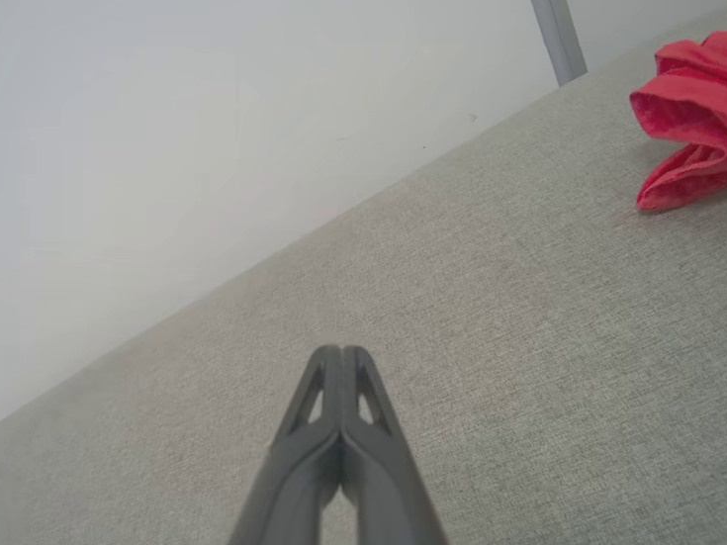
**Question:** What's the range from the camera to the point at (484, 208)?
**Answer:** 31.6 cm

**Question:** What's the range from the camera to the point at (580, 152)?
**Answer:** 31.0 cm

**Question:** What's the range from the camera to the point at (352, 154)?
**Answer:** 57.3 cm

